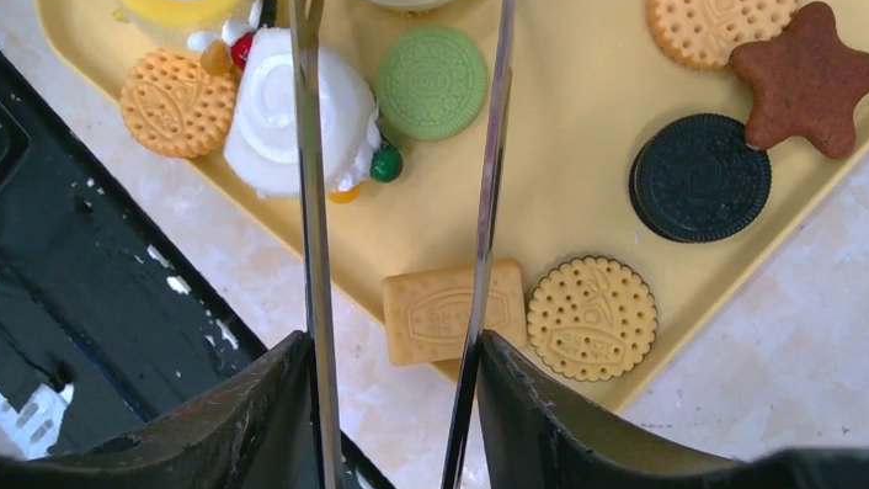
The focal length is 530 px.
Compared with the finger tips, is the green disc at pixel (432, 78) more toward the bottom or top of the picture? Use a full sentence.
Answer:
The green disc at pixel (432, 78) is nearer the top of the picture than the finger tips.
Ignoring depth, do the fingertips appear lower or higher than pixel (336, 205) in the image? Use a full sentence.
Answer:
The fingertips are lower in the image.
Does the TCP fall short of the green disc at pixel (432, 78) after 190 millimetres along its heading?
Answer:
No.
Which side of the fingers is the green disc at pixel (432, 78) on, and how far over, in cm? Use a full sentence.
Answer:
The lateral move that lines the hand up with the green disc at pixel (432, 78) is 1.3 centimetres right.
